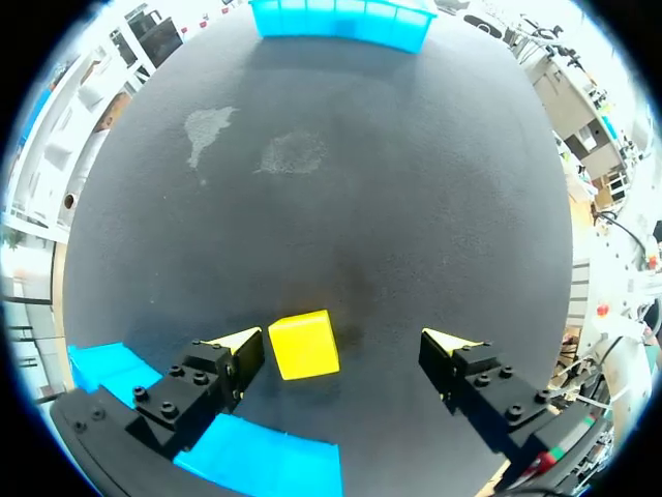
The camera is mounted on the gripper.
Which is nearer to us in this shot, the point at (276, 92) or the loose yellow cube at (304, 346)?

loose yellow cube at (304, 346)

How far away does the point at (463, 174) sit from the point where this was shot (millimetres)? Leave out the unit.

151

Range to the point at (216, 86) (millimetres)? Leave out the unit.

155

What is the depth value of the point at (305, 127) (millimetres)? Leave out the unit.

149

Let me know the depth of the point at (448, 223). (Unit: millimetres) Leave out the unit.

144

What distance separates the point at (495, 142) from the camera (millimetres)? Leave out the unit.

162

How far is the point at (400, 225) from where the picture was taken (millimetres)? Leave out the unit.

141

